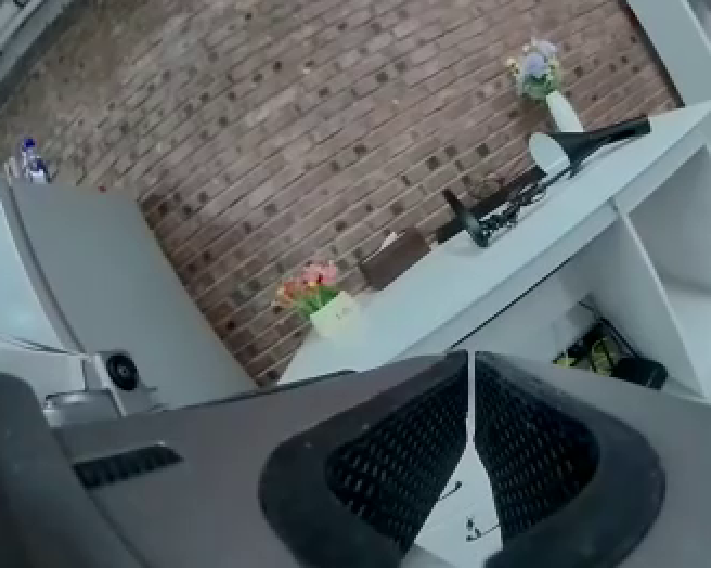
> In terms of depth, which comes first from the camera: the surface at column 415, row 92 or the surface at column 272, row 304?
surface at column 415, row 92
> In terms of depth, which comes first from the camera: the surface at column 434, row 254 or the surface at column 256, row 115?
surface at column 434, row 254
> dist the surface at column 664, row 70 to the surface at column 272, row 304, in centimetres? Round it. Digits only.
191
